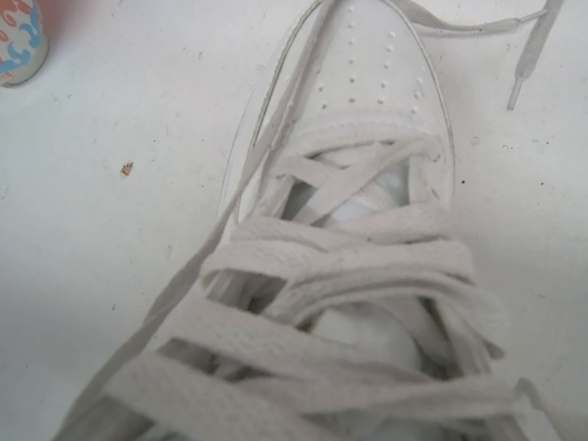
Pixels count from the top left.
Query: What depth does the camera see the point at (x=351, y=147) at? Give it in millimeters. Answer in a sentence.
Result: In this image, the depth of the point at (x=351, y=147) is roughly 110 millimeters.
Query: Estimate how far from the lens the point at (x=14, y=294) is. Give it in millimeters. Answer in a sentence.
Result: Looking through the camera, the point at (x=14, y=294) is about 249 millimeters away.
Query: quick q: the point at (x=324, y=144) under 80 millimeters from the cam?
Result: no
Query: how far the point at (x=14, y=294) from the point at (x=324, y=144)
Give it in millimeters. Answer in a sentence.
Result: A straight line from the point at (x=14, y=294) to the point at (x=324, y=144) would be 261 millimeters long.
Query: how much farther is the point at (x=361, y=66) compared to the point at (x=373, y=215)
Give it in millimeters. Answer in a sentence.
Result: The point at (x=361, y=66) is farther from the camera than the point at (x=373, y=215) by 33 millimeters.
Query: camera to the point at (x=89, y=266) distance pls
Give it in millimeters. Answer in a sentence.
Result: The distance between the lens and the point at (x=89, y=266) is 232 millimeters.
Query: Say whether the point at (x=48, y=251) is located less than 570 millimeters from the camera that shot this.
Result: yes
